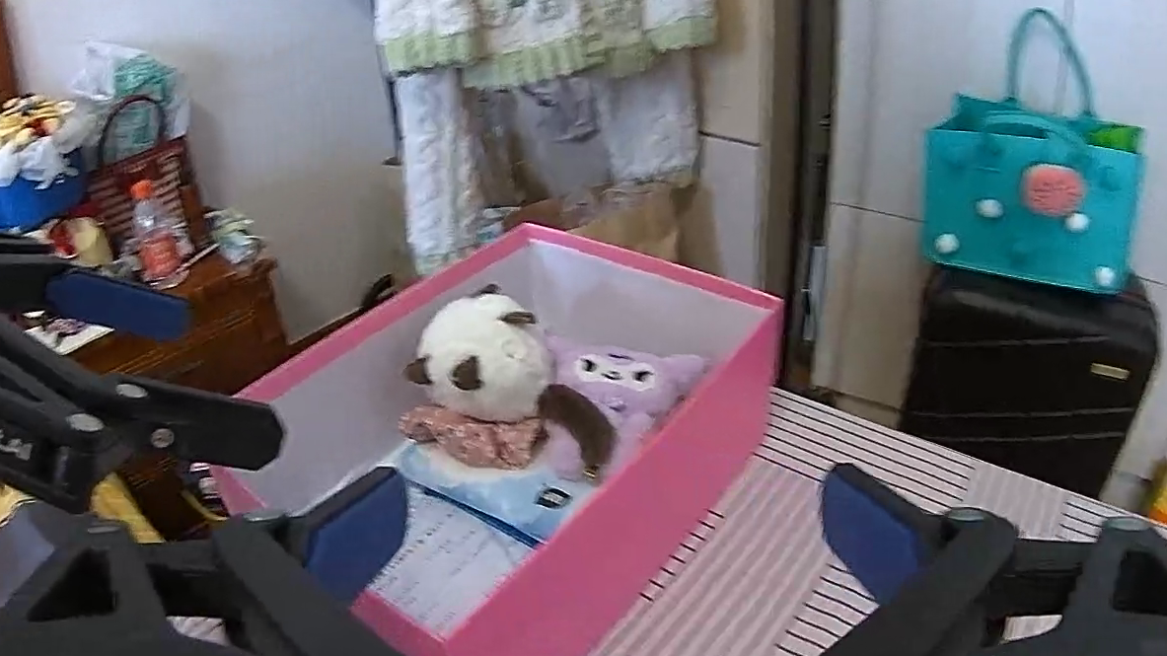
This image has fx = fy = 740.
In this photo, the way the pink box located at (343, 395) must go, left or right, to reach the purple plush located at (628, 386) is right.
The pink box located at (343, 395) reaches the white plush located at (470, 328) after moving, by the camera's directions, 84 millimetres to the right, 42 millimetres up and 14 millimetres back.
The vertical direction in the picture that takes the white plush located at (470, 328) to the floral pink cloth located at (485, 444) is down.
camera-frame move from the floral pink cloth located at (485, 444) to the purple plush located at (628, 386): 82 millimetres to the right, 32 millimetres up and 21 millimetres forward
